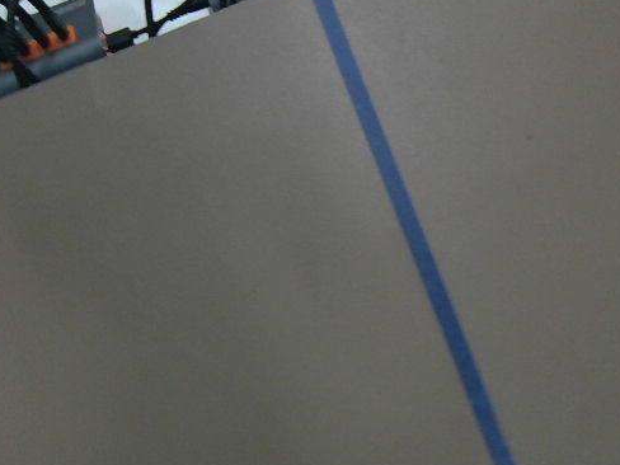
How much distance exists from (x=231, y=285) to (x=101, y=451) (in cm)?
10.7

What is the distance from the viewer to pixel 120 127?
336mm

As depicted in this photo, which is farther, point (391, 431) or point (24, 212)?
point (24, 212)

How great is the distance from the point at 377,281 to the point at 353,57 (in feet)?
0.41

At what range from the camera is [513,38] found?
32.3 centimetres

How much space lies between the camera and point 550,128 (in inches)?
12.28

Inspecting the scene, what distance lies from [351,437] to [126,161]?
19.2cm

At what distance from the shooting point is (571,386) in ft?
0.94

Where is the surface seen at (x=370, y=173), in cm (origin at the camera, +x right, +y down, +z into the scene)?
(3.3, -3.2, 31.7)

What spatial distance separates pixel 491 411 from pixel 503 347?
32mm

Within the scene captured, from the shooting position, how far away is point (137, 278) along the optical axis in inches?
12.52

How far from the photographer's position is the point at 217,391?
0.30 m

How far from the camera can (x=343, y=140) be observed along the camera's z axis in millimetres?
322

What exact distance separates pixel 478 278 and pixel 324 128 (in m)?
0.12

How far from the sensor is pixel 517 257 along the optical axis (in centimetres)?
30.1

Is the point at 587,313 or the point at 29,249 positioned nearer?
the point at 587,313

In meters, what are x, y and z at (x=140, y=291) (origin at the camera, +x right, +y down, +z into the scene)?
(-0.090, 0.032, 0.317)

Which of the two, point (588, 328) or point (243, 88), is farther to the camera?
point (243, 88)

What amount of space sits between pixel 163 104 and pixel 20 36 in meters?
0.13

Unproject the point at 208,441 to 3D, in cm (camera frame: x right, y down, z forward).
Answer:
(-5.1, 10.6, 29.7)

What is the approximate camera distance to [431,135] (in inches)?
12.51
